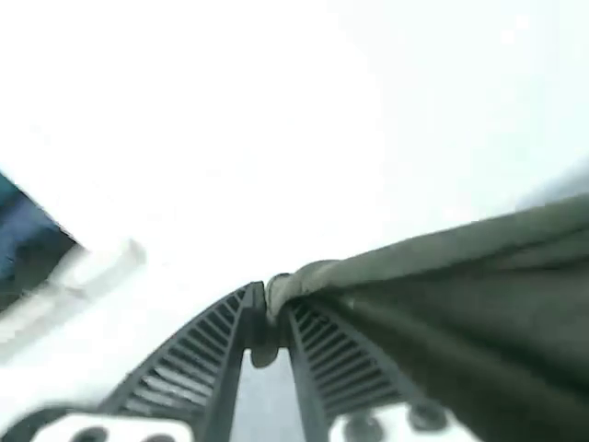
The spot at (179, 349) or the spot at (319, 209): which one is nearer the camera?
The closer one is the spot at (179, 349).

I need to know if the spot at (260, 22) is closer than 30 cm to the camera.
No

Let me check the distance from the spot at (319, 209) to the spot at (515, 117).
Roughly 25.8 cm.

